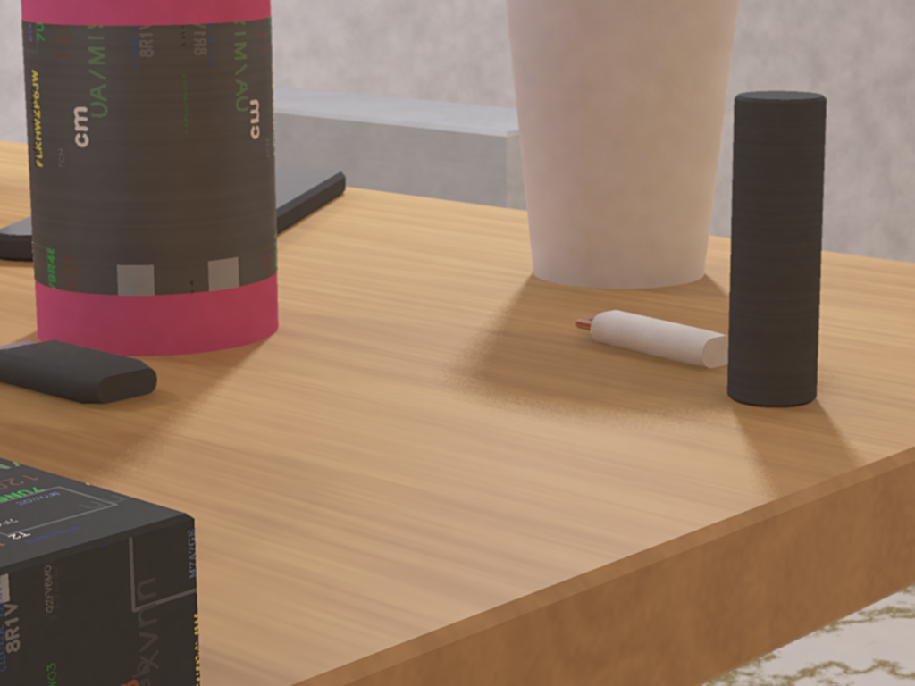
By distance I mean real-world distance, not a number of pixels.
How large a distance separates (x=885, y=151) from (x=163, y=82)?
3383 millimetres

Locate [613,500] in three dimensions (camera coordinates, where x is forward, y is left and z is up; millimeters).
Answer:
(386, -29, -29)

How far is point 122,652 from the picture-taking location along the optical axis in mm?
274

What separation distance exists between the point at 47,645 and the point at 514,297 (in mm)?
320

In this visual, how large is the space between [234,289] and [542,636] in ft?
0.644

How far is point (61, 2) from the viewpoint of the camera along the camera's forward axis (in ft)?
1.612

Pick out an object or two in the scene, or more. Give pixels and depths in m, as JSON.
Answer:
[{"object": "plug", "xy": [75, 372], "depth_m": 0.458}]

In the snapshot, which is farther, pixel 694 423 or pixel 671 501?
pixel 694 423

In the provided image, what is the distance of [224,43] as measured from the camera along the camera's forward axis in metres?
0.497

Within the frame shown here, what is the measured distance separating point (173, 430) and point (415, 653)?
13.6cm

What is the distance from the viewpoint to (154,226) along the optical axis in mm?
498

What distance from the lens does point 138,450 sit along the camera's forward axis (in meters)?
0.422

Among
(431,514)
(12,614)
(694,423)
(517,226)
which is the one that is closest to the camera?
(12,614)

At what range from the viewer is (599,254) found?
1.912 feet

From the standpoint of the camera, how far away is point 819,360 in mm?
497

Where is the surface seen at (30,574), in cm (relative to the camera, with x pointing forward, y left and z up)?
(26.1, 5.3, -2.9)

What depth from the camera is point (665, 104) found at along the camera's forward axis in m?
0.570

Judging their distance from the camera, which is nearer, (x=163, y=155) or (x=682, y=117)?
(x=163, y=155)
